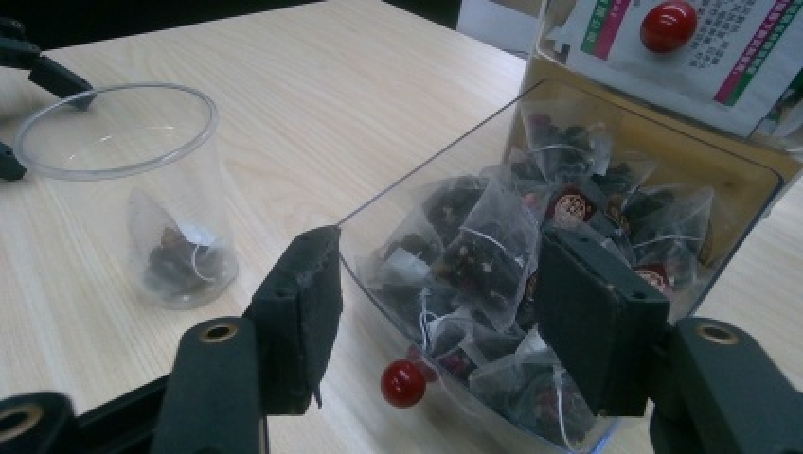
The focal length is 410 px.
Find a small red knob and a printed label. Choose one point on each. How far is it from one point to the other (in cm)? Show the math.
Small red knob: at (402, 384), depth ≈ 15.4 cm
Printed label: at (692, 48), depth ≈ 14.9 cm
Gap across the image ≈ 16.3 cm
Depth gap = 15.4 − 14.9 = 0.5 cm
Straight-line distance = √(gap across the image² + depth gap²) = √(16.3² + 0.5²) = 16.3 cm
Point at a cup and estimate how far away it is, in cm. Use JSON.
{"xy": [118, 178], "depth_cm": 14.2}
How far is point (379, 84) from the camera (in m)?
0.395
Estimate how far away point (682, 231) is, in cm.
19.6
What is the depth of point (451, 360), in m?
0.154
